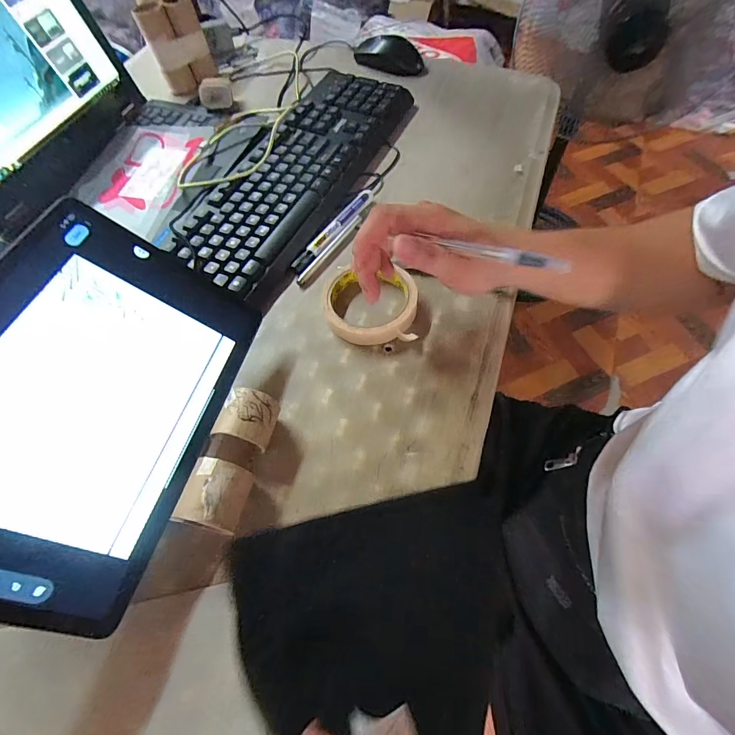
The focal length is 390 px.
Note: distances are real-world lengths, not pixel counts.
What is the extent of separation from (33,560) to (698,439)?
1.292ft

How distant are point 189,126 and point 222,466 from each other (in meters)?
0.51

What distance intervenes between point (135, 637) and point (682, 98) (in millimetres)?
2252

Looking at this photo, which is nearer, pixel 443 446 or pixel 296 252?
pixel 443 446

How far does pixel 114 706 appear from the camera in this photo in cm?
23.9

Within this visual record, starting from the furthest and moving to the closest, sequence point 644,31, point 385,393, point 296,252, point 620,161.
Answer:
point 620,161, point 644,31, point 296,252, point 385,393

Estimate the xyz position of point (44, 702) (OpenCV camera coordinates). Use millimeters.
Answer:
(-201, 208, 242)

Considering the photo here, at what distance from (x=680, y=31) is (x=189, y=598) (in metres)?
2.19

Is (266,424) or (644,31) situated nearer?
(266,424)

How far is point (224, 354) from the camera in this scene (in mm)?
324

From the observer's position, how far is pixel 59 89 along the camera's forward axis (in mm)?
486

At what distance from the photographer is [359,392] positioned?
345 mm

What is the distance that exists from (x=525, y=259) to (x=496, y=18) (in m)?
2.05

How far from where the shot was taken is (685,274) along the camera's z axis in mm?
337

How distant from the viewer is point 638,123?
1564 millimetres

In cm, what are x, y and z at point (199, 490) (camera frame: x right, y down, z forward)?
(-11.4, 8.3, 26.4)

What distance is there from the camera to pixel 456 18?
5.998 ft

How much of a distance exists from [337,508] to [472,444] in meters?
0.12

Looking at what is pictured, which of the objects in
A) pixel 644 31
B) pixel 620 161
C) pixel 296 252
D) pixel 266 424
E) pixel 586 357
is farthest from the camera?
pixel 620 161

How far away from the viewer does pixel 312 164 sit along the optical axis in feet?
1.54

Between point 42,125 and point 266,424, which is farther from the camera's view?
point 42,125

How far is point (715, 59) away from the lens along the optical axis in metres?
1.47

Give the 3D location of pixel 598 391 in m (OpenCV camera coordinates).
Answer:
(0.641, 0.067, 1.085)
